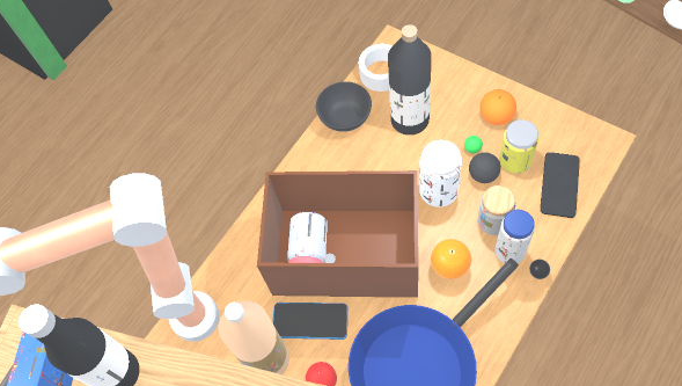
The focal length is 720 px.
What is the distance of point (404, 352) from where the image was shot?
4.641ft

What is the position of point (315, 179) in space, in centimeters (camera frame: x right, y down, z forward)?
(-5.1, -2.8, 144.0)

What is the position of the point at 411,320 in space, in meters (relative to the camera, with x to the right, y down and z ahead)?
(0.140, 0.252, 1.433)

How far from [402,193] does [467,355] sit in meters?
0.343

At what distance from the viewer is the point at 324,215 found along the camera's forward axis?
1.566m

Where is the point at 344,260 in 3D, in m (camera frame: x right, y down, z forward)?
(0.007, 0.141, 1.515)

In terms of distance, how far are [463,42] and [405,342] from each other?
174.1cm

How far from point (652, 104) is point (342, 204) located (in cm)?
163.8

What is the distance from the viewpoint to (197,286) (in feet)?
4.985

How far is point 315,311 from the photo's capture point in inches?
57.64

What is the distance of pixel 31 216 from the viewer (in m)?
2.688

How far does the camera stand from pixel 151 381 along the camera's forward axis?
2.979 feet

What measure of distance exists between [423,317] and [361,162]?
1.266 feet

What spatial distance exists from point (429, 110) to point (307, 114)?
1230mm

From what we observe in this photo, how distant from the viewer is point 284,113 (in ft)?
9.179

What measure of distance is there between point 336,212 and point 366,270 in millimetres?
252

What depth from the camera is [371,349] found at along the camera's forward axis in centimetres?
142.3

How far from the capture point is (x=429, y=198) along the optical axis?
60.17 inches

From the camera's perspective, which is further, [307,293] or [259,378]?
[307,293]
